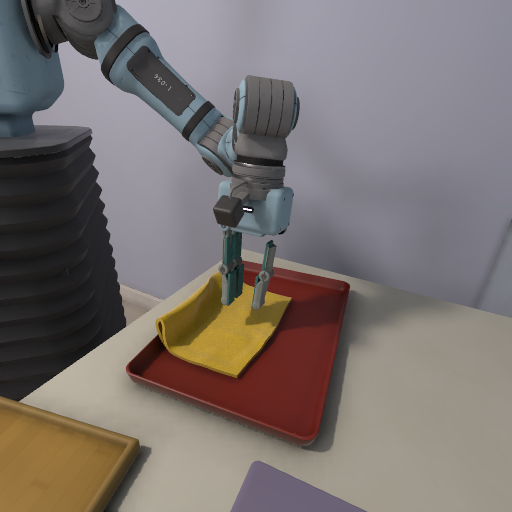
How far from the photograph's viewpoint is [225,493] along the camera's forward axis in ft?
0.862

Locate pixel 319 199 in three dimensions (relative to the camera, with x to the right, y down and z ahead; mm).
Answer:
(212, -188, 1044)

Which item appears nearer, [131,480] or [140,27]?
[131,480]

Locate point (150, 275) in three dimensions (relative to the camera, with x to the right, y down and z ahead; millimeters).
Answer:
(-546, 101, 1621)

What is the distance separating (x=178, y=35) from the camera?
1059mm

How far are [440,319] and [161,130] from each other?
1.166m

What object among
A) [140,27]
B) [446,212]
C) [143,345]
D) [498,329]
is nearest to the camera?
[143,345]

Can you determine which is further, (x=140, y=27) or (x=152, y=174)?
(x=152, y=174)

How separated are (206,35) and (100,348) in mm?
1032

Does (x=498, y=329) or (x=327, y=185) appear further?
(x=327, y=185)

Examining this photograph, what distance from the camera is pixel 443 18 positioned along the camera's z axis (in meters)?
0.736

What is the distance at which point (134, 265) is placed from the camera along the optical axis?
1653 millimetres

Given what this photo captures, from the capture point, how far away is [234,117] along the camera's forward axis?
1.119 feet

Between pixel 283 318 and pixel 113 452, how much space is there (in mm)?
270

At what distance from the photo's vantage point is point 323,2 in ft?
2.736

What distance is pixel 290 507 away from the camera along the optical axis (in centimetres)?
18.9

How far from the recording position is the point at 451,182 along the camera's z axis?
2.793ft

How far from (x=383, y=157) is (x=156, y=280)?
3.947ft

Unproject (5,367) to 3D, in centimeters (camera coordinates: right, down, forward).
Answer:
(-44.3, 19.7, 55.3)

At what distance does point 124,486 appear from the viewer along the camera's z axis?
265 mm

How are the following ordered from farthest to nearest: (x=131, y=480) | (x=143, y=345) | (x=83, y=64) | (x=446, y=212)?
1. (x=83, y=64)
2. (x=446, y=212)
3. (x=143, y=345)
4. (x=131, y=480)

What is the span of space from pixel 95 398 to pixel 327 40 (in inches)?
38.77

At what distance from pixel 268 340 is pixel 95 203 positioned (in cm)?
50.0
